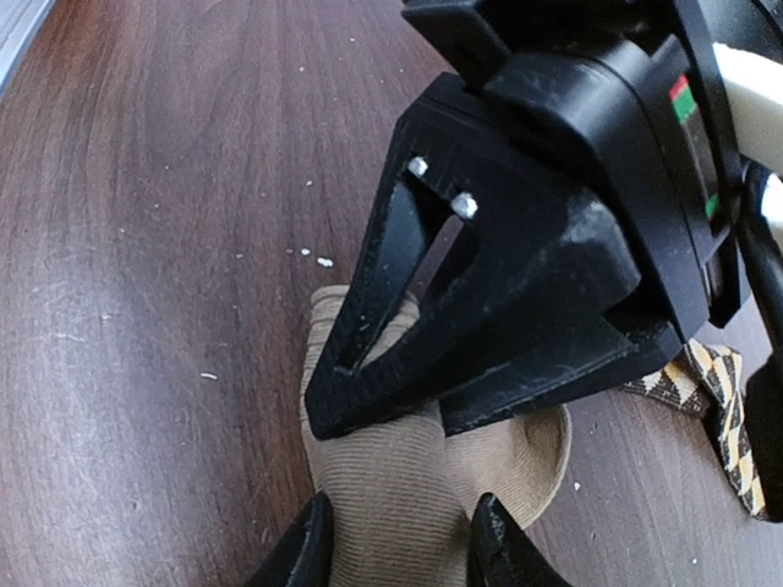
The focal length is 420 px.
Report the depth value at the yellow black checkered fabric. 16.8 centimeters.
